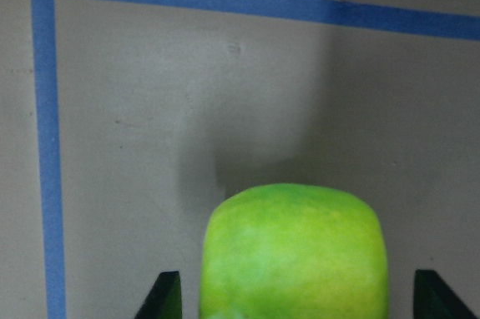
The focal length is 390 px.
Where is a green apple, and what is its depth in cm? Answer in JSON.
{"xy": [296, 256], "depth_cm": 12.4}
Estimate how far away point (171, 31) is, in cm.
16.5
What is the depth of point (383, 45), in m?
0.167
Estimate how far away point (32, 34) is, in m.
0.165
